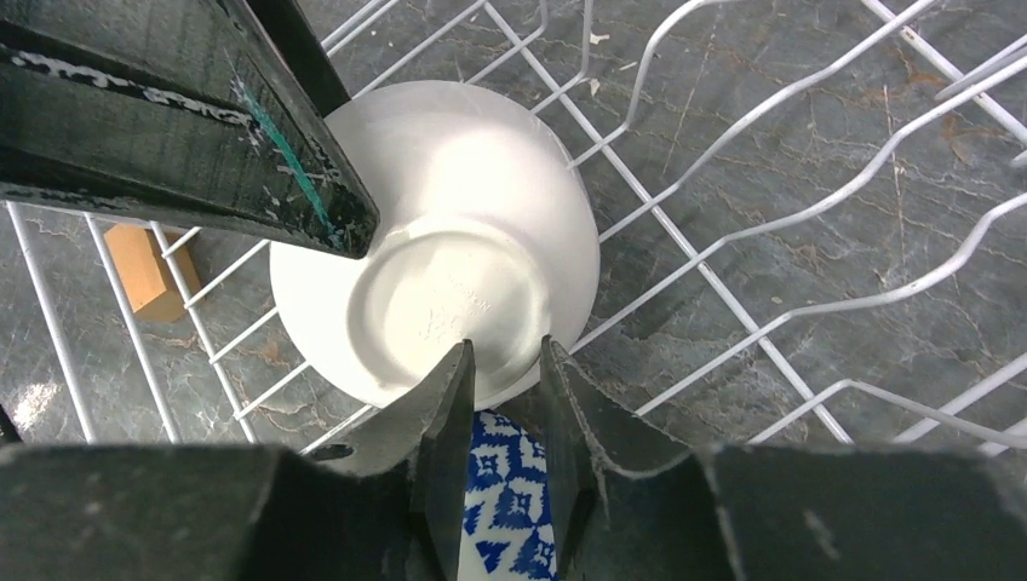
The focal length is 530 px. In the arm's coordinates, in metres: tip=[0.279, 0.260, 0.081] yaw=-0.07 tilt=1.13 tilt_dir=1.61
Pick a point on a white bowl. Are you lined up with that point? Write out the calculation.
White bowl: at (480, 266)
Where the gripper would land if lowered straight down: (505, 351)
Error right in the picture ≈ -0.003 m
Error up in the picture ≈ 0.020 m
Picture right, in the arm's axes = (cos(yaw), sin(yaw)) = (cos(-0.07), sin(-0.07)) = (0.998, -0.070)
Picture up, in the arm's axes = (-sin(yaw), cos(yaw)) = (0.070, 0.998)
Move = error right × picture right + error up × picture up = -0.003 × (0.998, -0.070) + 0.020 × (0.070, 0.998) = (-0.002, 0.020) m
New position = tip + move = (0.279, 0.260) + (-0.002, 0.020) = (0.277, 0.280) m
Distance to move = √((-0.002)² + 0.020²) = 0.02010 m
Lined up (within 0.02 m)? 0.02010 ≥ 0.02, so no
